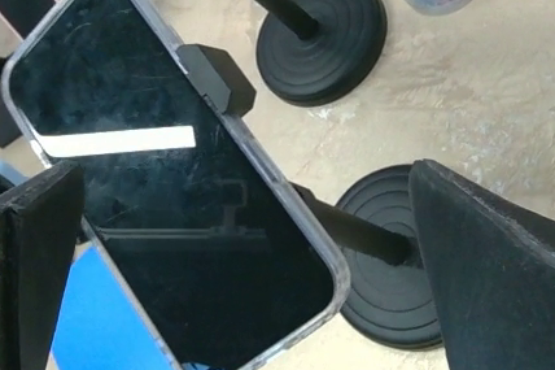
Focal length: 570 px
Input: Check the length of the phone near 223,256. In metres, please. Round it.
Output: Approximately 0.15m.
